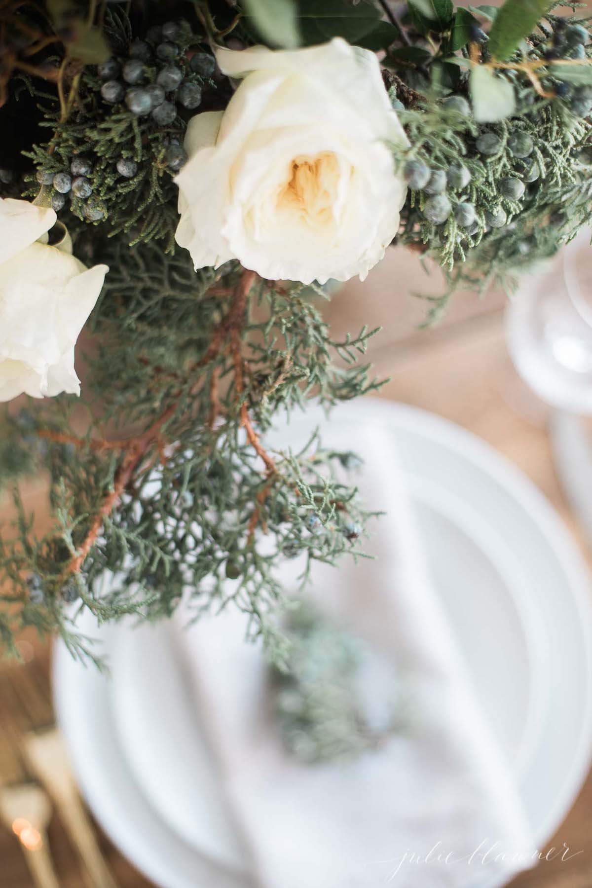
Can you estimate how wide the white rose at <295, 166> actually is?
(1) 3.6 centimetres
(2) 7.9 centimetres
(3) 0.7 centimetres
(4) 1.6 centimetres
2

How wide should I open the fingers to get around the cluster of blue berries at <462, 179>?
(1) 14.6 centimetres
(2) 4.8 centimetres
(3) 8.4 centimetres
2

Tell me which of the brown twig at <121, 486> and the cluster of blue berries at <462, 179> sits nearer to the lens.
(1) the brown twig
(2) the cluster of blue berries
2

